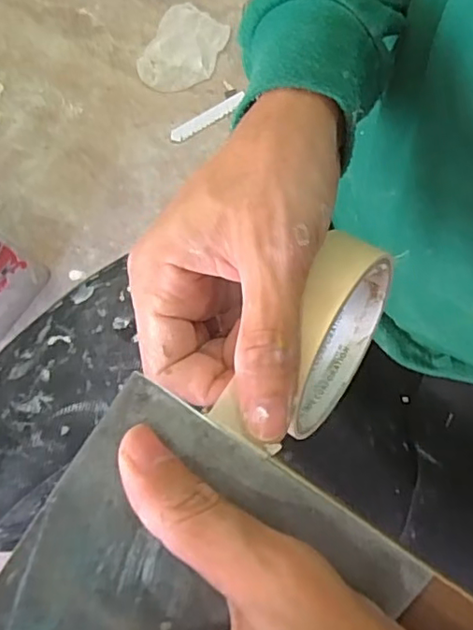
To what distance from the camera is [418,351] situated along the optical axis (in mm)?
482

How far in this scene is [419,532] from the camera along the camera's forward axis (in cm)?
45.1

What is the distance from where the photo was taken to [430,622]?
0.20 meters

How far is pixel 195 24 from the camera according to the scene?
0.84 meters

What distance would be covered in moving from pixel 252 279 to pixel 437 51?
0.15 meters

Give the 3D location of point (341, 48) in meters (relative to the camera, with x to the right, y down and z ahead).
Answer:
(0.044, -0.114, 0.218)

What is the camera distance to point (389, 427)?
1.623 ft

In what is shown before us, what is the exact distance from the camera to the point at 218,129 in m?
0.85

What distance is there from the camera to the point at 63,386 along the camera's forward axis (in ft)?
1.46

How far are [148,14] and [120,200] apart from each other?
0.33 metres

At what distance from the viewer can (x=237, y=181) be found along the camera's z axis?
0.21 metres

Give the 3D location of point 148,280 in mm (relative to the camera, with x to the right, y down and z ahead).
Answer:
(-34, -17, 222)

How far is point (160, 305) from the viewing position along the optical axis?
0.22 m

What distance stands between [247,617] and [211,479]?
4.3 cm

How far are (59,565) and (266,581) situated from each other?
66 mm

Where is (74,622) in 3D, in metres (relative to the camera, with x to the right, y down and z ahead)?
(-0.047, 0.084, 0.192)
